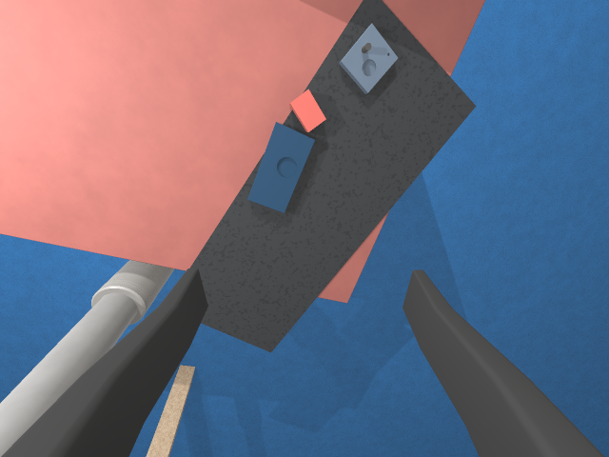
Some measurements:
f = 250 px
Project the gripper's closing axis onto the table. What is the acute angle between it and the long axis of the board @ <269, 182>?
approximately 67°
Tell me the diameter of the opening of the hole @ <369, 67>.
approximately 0.9 inches
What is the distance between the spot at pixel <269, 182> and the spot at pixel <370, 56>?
approximately 9.4 inches
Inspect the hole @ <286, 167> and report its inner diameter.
approximately 1.3 inches
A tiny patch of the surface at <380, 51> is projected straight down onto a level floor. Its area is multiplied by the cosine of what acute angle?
approximately 0°
